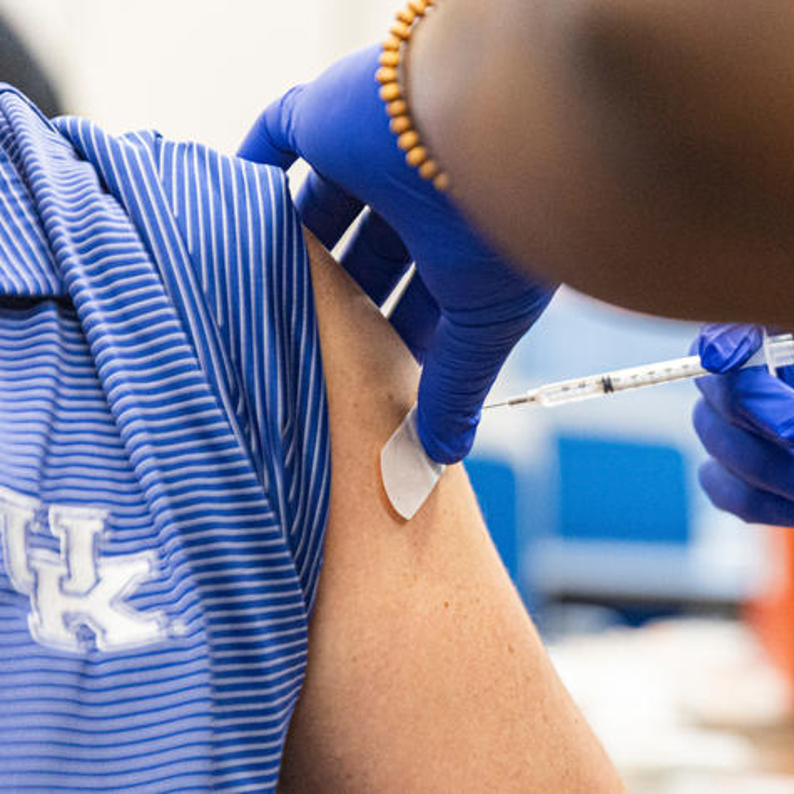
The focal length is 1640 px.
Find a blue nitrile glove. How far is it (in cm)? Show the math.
Pixel: (428, 228)
Edges: (308, 84), (488, 388)
Apparent size = sqrt((488 - 308)**2 + (388 - 84)**2) = 353 px
Real size ~ 13.1 cm
Distance from the camera = focal length * real size / apparent size = 1640 * 13.1 / 353 = 60.9 cm
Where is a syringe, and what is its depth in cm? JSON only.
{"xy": [671, 371], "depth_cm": 70.5}
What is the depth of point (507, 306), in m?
0.599
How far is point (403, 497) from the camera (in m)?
0.605
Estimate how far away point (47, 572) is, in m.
0.533
